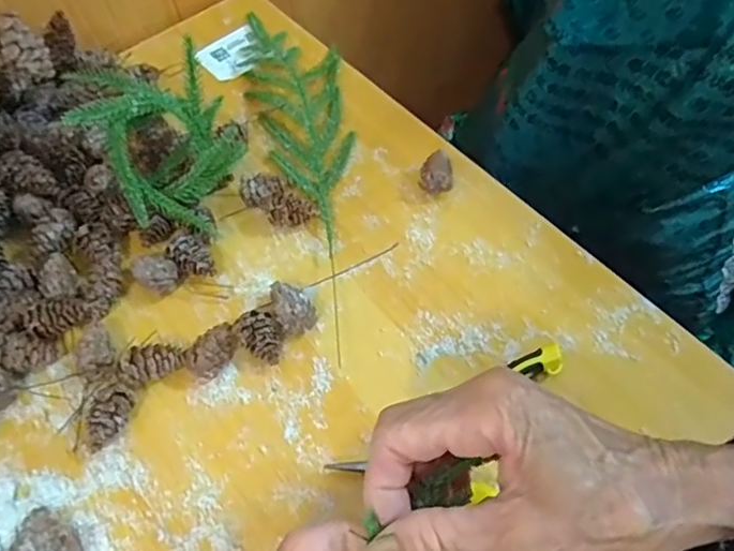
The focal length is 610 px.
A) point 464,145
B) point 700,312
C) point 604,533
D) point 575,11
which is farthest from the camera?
point 464,145

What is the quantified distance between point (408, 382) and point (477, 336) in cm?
5.1

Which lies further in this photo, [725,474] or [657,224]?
[657,224]

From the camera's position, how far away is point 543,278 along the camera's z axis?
0.388 meters

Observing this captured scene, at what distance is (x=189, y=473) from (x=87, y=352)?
94mm

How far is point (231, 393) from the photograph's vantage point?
36.5cm

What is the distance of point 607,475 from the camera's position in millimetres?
203

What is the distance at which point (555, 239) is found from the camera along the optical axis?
0.402 m

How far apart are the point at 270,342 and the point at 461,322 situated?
0.116 m

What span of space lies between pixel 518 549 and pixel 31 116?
45.6cm

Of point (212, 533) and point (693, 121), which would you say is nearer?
point (212, 533)

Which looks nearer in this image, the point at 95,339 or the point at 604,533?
the point at 604,533

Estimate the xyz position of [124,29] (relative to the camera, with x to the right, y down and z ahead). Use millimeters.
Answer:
(-205, -209, 532)

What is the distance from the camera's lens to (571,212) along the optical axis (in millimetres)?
596

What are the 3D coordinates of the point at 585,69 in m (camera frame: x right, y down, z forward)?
(0.186, -0.175, 0.511)

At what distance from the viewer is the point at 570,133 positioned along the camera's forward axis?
553mm

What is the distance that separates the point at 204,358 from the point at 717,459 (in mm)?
263

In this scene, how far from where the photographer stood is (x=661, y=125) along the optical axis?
49.4cm

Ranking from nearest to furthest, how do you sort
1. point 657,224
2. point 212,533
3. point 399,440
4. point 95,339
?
point 399,440
point 212,533
point 95,339
point 657,224

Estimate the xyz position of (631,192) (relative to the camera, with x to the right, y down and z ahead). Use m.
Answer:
(0.250, -0.078, 0.564)

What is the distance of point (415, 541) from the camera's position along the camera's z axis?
21.4cm

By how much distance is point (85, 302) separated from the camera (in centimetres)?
38.2

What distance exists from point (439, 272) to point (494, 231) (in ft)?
0.162
